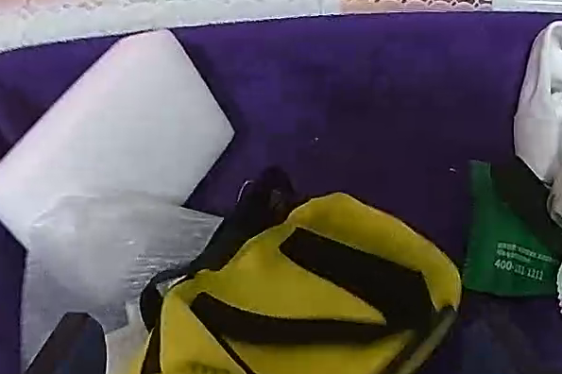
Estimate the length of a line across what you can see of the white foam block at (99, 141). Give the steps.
Actual size ~ 4.3 cm
Endpoints: (58, 100), (155, 196)
Size in the image = sqrt((155 - 58)**2 + (196 - 100)**2) = 136 px
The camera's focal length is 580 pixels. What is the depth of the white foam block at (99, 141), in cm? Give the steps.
Depth = focal length * actual size / size in the image = 580 * 4.3 / 136 = 18.3 cm
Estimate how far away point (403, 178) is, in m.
0.241
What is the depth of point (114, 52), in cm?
18.5
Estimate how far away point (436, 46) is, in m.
0.253
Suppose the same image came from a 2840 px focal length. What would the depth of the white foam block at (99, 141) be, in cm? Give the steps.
Depth = focal length * actual size / size in the image = 2840 * 4.3 / 136 = 89.8 cm
